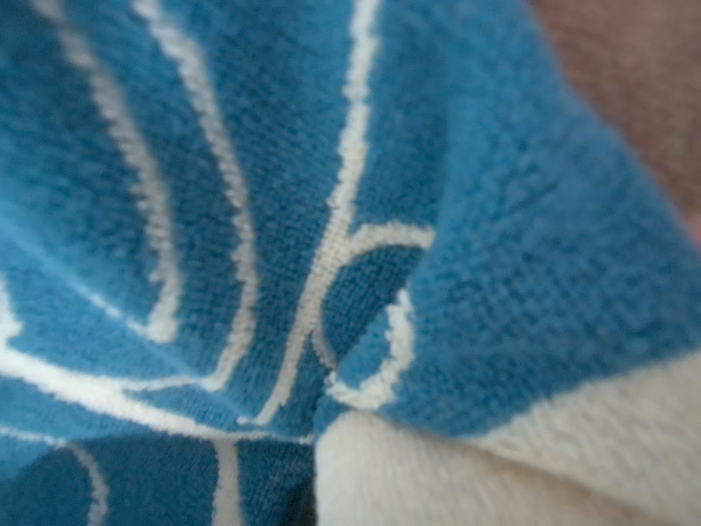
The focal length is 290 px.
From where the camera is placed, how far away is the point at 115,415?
0.253 feet

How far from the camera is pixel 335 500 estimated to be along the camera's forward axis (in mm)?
62

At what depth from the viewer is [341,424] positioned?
0.224 ft

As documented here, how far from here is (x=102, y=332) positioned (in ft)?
0.20

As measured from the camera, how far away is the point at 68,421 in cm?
7.6

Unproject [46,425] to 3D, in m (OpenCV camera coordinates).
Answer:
(-0.077, 0.038, 0.076)

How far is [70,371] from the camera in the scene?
6.6 cm

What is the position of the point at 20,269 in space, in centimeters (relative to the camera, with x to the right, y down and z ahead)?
(-6.2, 0.1, 5.6)

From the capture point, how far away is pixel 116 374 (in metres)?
0.07

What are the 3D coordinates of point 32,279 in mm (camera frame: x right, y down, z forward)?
(-60, 3, 57)

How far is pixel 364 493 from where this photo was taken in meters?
0.06

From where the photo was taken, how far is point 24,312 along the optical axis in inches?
2.27
